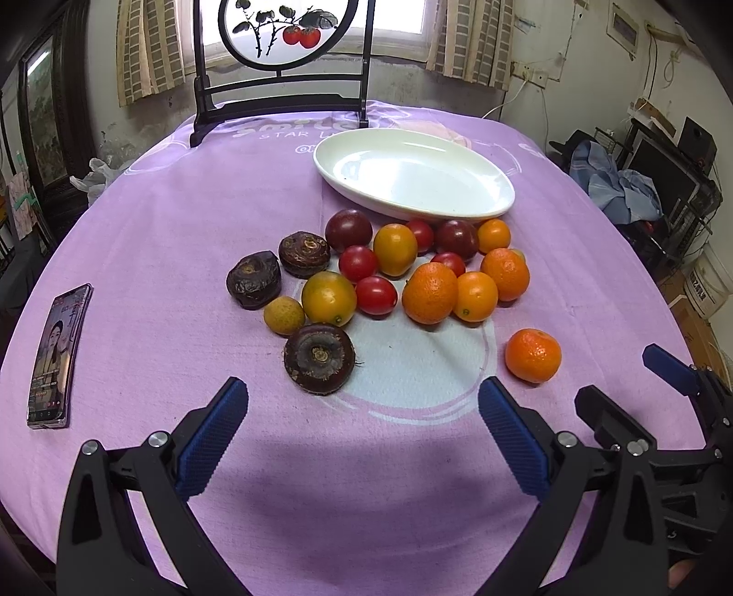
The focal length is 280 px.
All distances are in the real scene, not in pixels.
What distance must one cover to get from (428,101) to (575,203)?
908 mm

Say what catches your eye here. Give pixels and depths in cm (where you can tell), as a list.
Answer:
- purple cloth-covered round table (138, 239): 24.4 cm
- black smartphone (53, 355)

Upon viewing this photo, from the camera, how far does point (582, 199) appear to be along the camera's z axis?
1.271 ft

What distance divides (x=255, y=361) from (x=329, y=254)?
0.105m

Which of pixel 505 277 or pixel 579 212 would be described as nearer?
pixel 505 277

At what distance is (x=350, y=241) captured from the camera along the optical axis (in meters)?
0.226

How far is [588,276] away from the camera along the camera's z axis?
0.255 meters

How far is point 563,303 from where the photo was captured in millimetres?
227

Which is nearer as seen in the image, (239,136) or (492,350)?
(492,350)

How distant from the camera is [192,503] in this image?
0.113m

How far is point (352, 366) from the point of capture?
16.5cm

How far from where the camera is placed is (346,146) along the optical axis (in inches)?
13.97

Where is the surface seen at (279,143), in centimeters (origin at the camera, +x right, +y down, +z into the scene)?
(-13.6, -25.9, 39.5)

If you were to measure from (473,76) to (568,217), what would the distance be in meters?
0.800

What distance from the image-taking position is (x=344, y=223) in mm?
224

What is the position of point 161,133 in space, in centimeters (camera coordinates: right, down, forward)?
(-94.7, -79.2, 89.0)

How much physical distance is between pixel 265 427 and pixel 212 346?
0.237ft

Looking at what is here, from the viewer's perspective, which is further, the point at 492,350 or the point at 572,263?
the point at 572,263
